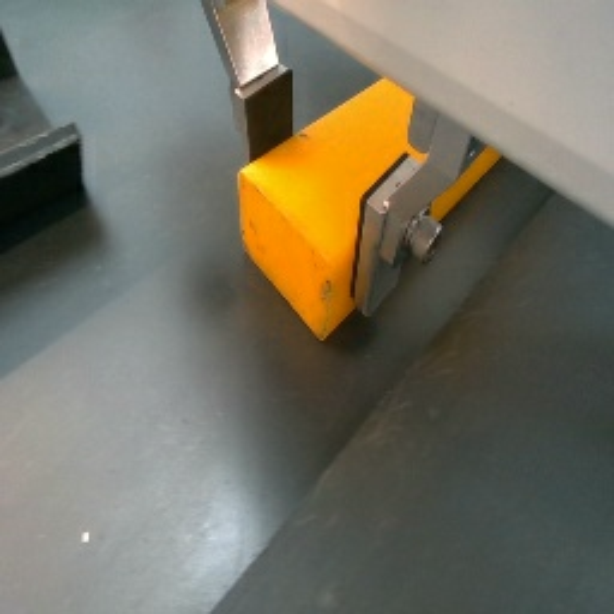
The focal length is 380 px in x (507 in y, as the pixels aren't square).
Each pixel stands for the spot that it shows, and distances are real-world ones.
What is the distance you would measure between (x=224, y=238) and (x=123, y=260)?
0.04 meters

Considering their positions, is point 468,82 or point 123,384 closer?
point 468,82

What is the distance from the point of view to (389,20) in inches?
2.87

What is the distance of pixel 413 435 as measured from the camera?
0.10 meters

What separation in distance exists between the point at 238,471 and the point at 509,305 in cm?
10.1

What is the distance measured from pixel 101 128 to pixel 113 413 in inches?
4.82

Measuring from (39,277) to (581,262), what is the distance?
201 mm

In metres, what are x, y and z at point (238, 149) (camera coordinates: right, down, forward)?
(-0.031, -0.060, 0.190)

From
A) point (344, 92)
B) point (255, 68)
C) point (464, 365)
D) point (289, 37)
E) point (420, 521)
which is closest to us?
point (420, 521)

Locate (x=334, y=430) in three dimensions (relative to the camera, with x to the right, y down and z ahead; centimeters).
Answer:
(1.2, 3.2, 12.8)

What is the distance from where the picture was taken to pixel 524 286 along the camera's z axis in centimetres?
13.4

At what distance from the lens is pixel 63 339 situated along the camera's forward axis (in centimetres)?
13.6

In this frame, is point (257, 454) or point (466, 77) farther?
point (257, 454)

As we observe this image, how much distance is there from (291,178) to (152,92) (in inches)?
4.58

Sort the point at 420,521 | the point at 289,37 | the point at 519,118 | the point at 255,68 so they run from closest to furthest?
the point at 519,118 < the point at 420,521 < the point at 255,68 < the point at 289,37

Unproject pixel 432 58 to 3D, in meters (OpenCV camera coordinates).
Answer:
(0.025, -0.035, 0.069)

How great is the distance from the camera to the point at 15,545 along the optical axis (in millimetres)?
105

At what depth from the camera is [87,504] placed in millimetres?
111

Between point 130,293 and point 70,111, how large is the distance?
0.10m

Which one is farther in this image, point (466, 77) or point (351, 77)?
point (351, 77)

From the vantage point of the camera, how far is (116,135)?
189 mm

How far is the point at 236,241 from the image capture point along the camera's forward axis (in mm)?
163

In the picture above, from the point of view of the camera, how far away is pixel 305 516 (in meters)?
0.10
